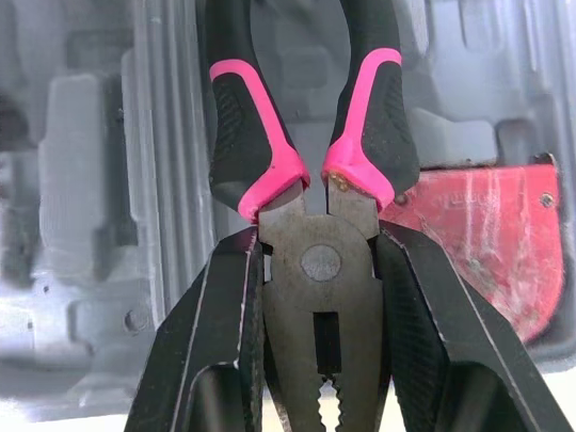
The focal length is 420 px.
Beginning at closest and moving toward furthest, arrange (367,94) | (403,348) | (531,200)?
(403,348) → (367,94) → (531,200)

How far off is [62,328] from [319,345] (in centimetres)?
9.4

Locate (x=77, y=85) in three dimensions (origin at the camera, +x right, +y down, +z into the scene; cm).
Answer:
(-6.9, -4.2, 13.3)

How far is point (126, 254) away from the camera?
0.130 m

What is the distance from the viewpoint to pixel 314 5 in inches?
5.46

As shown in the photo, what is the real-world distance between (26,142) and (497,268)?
0.152m

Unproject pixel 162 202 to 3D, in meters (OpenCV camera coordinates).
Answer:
(-0.039, -0.004, 0.130)

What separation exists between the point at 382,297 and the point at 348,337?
0.034 feet

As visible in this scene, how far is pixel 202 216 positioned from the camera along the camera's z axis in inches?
5.05

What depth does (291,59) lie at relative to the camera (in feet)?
0.453

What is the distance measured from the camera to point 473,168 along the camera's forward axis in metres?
0.139

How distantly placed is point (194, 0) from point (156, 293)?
0.305 feet

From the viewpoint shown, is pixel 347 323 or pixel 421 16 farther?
pixel 421 16

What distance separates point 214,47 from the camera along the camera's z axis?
110mm

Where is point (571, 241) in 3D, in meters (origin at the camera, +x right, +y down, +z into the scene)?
(0.090, 0.008, 0.134)

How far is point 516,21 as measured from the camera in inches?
5.66

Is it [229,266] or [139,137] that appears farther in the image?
[139,137]

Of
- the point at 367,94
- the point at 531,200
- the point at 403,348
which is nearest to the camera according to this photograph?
the point at 403,348

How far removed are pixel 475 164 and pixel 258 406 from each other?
10.8 centimetres

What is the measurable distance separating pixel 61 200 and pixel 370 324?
103 mm

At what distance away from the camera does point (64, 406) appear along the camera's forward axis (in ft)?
0.417

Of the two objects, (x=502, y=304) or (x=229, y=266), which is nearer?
(x=229, y=266)

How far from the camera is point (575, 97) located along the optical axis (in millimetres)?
139
